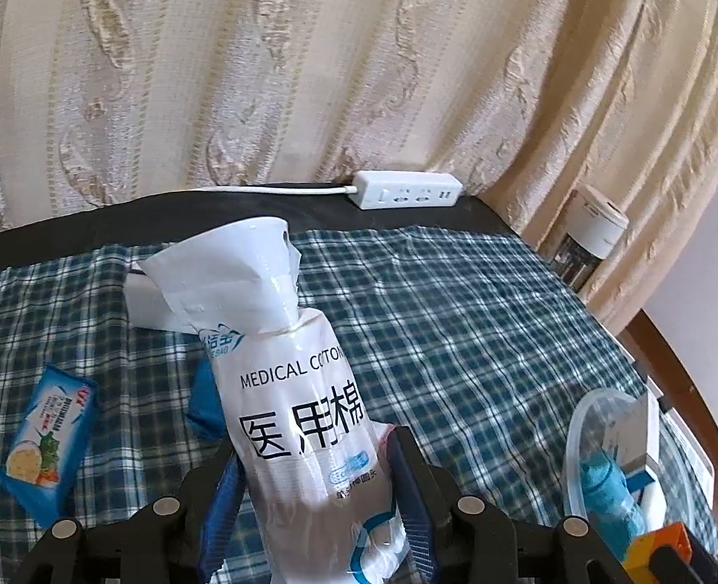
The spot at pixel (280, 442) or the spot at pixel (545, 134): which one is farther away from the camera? The spot at pixel (545, 134), I'd say.
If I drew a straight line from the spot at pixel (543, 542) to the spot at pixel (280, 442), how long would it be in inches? approx 2.9 inches
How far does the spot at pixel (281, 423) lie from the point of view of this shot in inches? 3.5 inches or so.
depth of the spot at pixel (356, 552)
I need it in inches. Somewhere near 3.3 inches.
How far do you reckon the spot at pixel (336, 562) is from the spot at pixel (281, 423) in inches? It's about 1.7 inches.
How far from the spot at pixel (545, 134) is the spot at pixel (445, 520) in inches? About 23.8 inches, straight-line.
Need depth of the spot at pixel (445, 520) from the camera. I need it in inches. The camera is 2.8 inches from the spot at pixel (445, 520).
